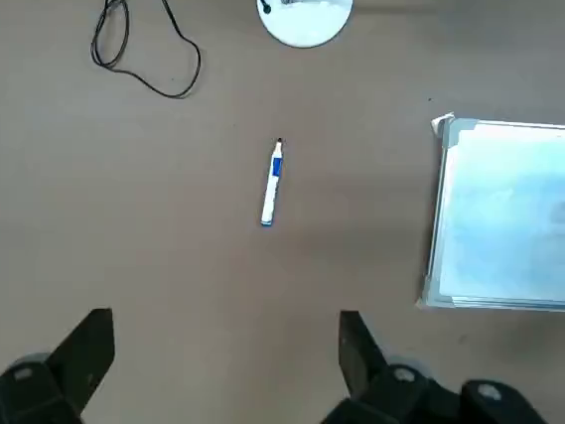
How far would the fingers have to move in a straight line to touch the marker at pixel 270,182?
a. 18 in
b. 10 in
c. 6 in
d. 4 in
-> a
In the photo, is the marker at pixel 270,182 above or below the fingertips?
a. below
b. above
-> b
